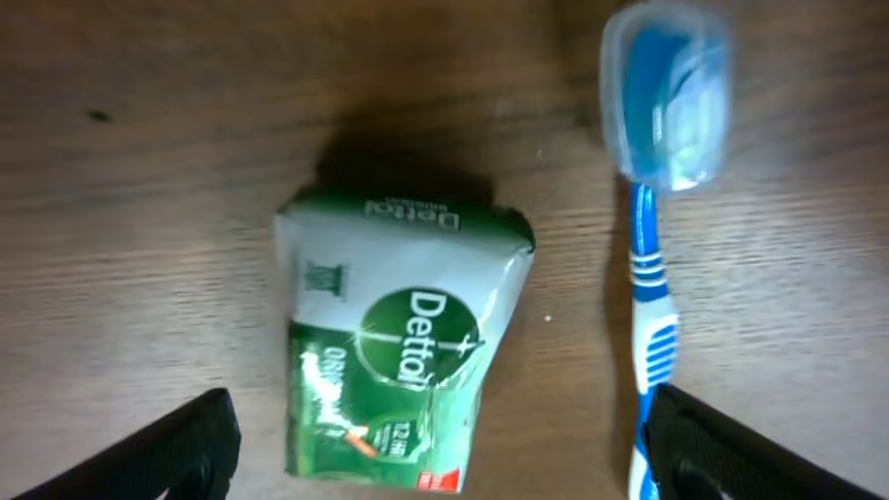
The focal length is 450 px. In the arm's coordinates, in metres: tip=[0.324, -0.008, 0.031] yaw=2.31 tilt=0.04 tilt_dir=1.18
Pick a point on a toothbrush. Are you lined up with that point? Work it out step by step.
Toothbrush: pixel (656, 318)
Going straight down, the gripper lands at: (441, 371)
Offset right in the picture ≈ 0.061 m
Offset up in the picture ≈ -0.001 m
Picture right, in the arm's axes = (cos(yaw), sin(yaw)) = (cos(2.31), sin(2.31)) = (-0.674, 0.739)
Picture up, in the arm's axes = (-sin(yaw), cos(yaw)) = (-0.739, -0.674)
Move = offset right * picture right + offset up * picture up = 0.061 * (-0.674, 0.739) + (-0.001) * (-0.739, -0.674) = (-0.040, 0.046) m
New position = tip + move = (0.324, -0.008) + (-0.040, 0.046) = (0.284, 0.038) m
Distance to move = sqrt((-0.040)^2 + 0.046^2) = 0.061 m
Lined up (within 0.02 m)? 0.061 >= 0.02, so no
